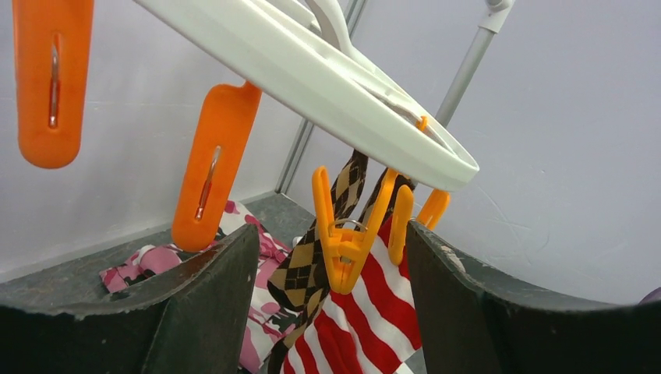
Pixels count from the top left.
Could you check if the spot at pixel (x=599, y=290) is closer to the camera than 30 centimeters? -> nope
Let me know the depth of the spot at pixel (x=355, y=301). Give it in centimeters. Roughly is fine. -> 24 centimeters, roughly.
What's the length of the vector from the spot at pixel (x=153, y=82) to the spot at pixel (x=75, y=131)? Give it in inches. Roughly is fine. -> Straight line: 18 inches.
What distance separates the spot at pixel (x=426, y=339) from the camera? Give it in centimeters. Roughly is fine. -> About 11 centimeters from the camera.
